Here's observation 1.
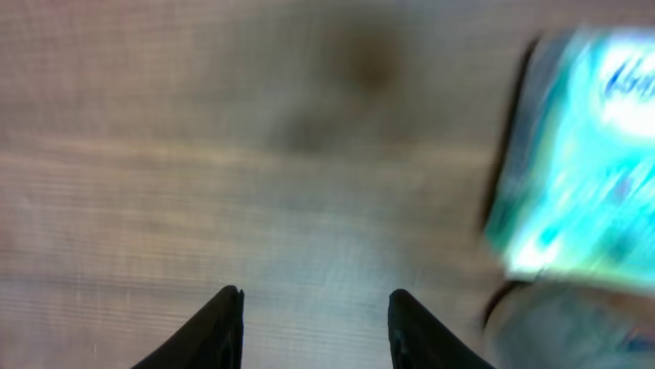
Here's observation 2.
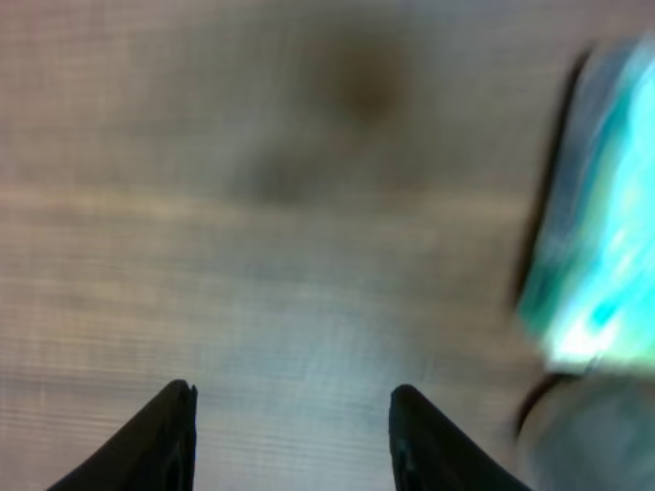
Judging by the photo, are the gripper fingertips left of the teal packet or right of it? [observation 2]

left

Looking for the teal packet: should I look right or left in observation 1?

right

